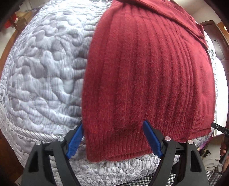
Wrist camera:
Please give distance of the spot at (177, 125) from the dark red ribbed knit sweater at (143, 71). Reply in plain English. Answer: Close to 13.9 cm.
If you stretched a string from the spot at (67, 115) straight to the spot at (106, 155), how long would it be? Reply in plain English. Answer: Around 8.9 cm.
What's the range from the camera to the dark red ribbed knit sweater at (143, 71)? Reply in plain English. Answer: About 10.8 cm.
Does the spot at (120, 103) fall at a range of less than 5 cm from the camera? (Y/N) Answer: N
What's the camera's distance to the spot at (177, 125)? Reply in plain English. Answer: About 14.2 cm.
